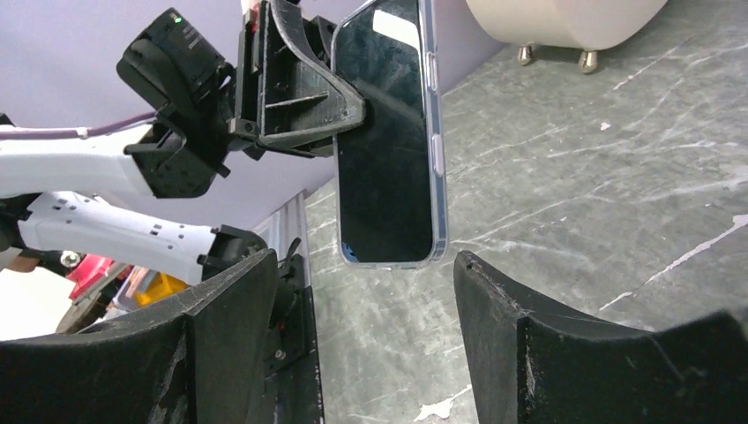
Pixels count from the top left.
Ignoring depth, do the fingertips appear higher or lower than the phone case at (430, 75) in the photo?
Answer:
Lower.
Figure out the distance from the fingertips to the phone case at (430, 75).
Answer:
Around 9.4 cm.
